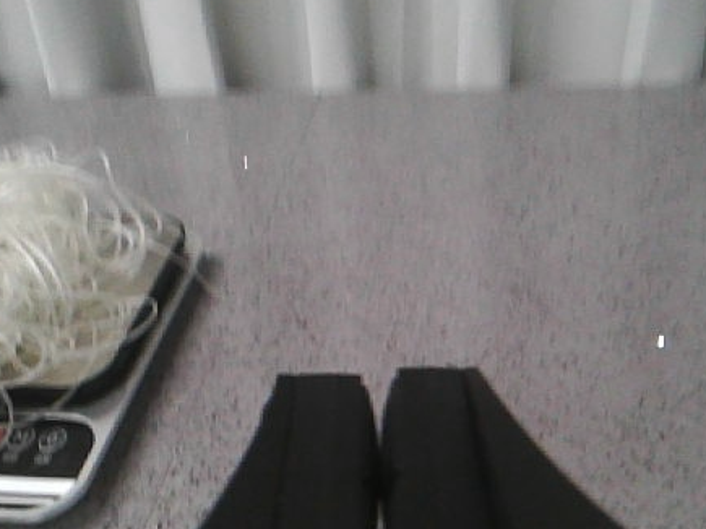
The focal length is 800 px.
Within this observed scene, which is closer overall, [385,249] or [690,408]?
[690,408]

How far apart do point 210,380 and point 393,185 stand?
21.1cm

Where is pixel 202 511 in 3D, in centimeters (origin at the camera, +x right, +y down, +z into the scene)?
(-6.3, 10.4, 34.6)

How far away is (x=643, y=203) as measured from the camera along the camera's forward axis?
51.4cm

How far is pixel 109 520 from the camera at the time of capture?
347 mm

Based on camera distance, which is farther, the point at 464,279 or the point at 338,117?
the point at 338,117

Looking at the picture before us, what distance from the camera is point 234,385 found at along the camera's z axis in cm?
40.6

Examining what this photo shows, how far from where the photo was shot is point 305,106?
68.2cm

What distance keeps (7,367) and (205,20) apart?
412mm

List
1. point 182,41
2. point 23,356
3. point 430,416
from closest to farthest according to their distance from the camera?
point 430,416 → point 23,356 → point 182,41

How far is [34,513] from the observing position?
329 mm

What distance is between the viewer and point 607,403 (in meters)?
0.38

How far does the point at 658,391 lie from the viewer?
38.3 centimetres

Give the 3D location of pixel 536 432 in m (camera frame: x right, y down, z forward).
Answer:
(0.083, 0.076, 0.367)

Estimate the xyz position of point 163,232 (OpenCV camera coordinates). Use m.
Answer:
(-0.109, -0.018, 0.461)

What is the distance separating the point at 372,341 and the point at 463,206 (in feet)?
0.47

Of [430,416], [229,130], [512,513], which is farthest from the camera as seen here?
[229,130]

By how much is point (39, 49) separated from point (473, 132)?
0.41 m

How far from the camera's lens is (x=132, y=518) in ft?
1.14

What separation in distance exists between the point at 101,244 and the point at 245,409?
12.7 cm

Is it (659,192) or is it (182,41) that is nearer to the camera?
(659,192)

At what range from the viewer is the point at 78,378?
0.37 m

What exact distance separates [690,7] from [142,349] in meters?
0.52
